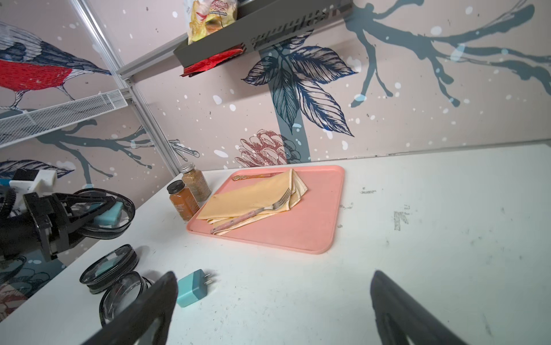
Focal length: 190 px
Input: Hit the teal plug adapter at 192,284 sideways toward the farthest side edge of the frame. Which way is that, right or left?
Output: Right
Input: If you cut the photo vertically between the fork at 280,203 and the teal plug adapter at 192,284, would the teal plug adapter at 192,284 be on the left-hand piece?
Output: Yes
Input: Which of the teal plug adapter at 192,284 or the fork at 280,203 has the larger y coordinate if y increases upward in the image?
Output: The fork
